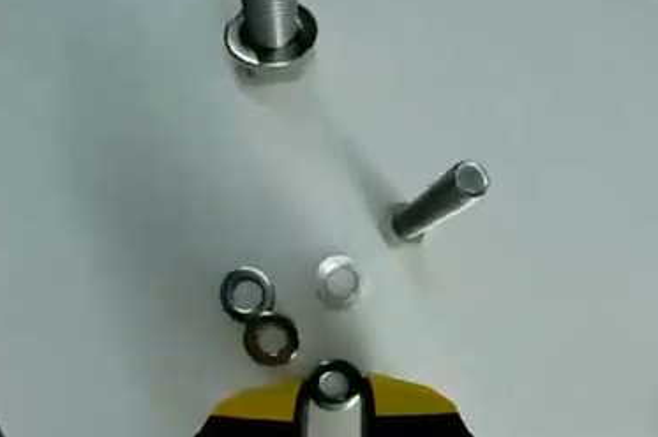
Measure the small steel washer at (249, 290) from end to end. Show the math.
Real span ≈ 2.0 cm
Opposite edges: (221, 304), (271, 281)
Span in pixels = √((271 − 221)² + (304 − 281)²) = 55 px
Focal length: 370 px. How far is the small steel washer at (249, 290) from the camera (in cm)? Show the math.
Depth = focal length × real span ÷ span in pixels = 370 × 2.0 ÷ 55 = 13.5 cm
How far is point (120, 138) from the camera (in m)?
0.139
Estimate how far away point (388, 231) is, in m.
0.135
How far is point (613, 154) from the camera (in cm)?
14.8
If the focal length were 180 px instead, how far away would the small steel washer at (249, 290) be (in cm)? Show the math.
Depth = focal length × real span ÷ span in pixels = 180 × 2.0 ÷ 55 = 6.5 cm
